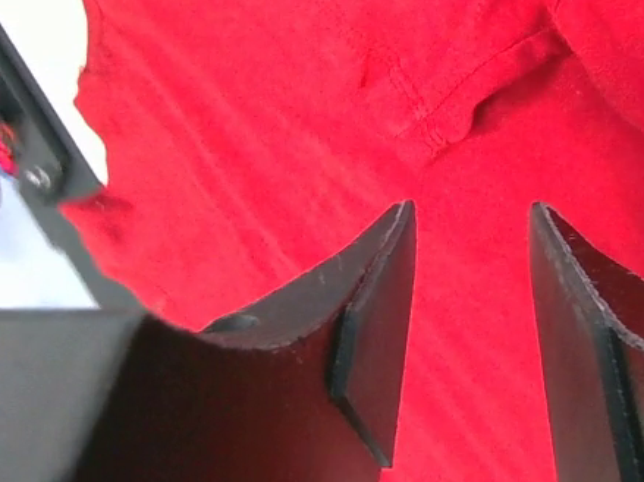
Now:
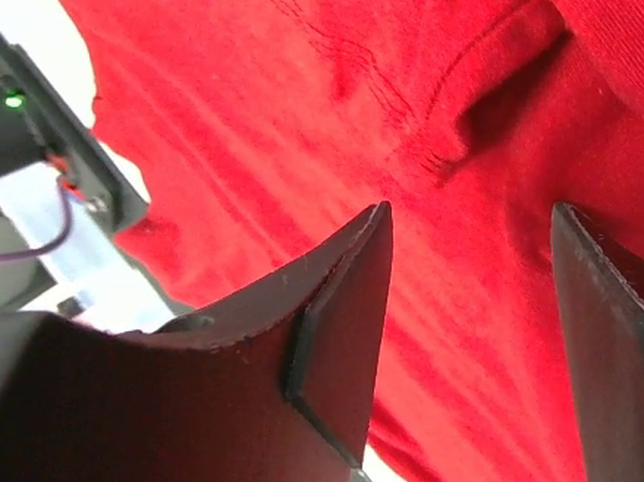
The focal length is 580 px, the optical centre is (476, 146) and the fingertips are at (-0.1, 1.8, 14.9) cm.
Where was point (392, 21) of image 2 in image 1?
[424, 33]
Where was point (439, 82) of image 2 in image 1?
[457, 82]
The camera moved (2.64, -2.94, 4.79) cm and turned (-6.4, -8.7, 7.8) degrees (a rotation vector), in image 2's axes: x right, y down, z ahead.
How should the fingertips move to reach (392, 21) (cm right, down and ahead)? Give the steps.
In image 1: (424, 33)
Lens distortion: small
Corrected for the turn = (424, 33) rotated by (6.4, 8.7, -7.8) degrees = (492, -33)
Shift in x = 492 - 392 = 100 px
Pixels from centre = 492 - 476 = 16 px
Depth = (focal length * move right - pixels from centre * move ahead) / shift = (580 * 2.64 - 16 * 4.79) / 100 = (1531.2 - 76.64) / 100 = 1454.56 / 100 = 14.5 cm
Right of the camera = (x - centre x) * depth / focal length = (392 - 476) * 14.5 / 580 = -2.1 cm
Down from the camera = (y - centre y) * depth / focal length = (21 - 146) * 14.5 / 580 = -3.1 cm
Offset = (right, down, depth) - fingertips = (-2.1, -3.1, 14.5) - (-0.1, 1.8, 14.9) = (-2.0, -4.9, -0.4) cm
Would closing now pinch that exact spot? no
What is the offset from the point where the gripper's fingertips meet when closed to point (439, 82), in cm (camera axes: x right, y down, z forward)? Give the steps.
In image 1: (457, 82)
Lens distortion: small
Corrected for the turn = (457, 82) rotated by (6.4, 8.7, -7.8) degrees = (532, 12)
Shift in x = 532 - 439 = 93 px
Pixels from centre = 532 - 476 = 56 px
Depth = (focal length * move right - pixels from centre * move ahead) / shift = (580 * 2.64 - 56 * 4.79) / 93 = (1531.2 - 268.24) / 93 = 1262.96 / 93 = 13.6 cm
Right of the camera = (x - centre x) * depth / focal length = (439 - 476) * 13.6 / 580 = -0.9 cm
Down from the camera = (y - centre y) * depth / focal length = (82 - 146) * 13.6 / 580 = -1.5 cm
Offset = (right, down, depth) - fingertips = (-0.9, -1.5, 13.6) - (-0.1, 1.8, 14.9) = (-0.8, -3.3, -1.3) cm
Would closing now pinch that exact spot? no
